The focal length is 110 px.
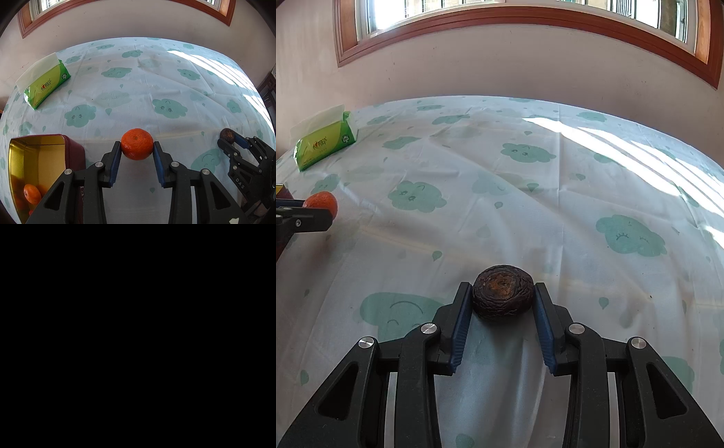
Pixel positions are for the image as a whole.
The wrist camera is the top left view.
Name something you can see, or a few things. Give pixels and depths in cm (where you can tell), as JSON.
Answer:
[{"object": "tangerine", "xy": [137, 146], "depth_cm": 10.5}, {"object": "desk", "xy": [155, 83], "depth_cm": 21.5}, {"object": "tin", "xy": [37, 165]}]

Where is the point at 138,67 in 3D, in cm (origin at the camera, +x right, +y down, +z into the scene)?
(0.2, -12.1, 24.0)

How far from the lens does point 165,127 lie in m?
0.167

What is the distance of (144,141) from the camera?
10.8 centimetres

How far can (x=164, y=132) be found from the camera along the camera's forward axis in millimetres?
163

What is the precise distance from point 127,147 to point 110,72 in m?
0.191

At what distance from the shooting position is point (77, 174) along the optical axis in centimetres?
6.5

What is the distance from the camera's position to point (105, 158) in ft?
0.277

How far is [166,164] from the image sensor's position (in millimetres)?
76

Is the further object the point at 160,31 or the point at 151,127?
the point at 160,31

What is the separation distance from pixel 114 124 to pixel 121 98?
5.2 centimetres

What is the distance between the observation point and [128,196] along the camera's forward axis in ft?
0.381

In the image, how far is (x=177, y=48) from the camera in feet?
1.061

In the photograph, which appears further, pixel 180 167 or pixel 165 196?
pixel 165 196

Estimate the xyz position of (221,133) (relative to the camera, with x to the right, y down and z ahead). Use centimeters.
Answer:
(15.7, 3.0, 15.1)

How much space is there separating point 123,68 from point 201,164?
0.846 ft

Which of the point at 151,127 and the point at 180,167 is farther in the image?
the point at 151,127

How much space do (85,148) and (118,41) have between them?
1.267ft
